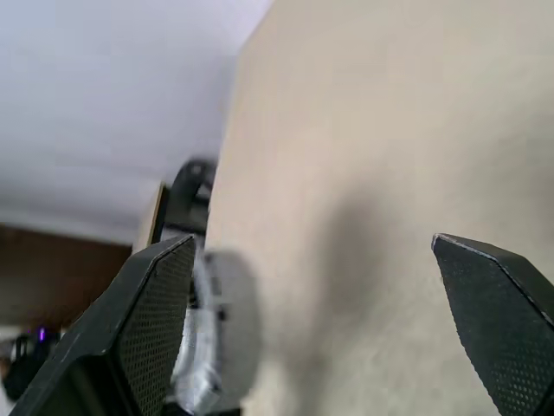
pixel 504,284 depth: 7.0 cm
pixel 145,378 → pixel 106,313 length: 1.5 cm
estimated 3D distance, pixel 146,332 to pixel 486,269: 7.3 cm
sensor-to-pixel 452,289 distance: 9.0 cm
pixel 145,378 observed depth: 6.5 cm
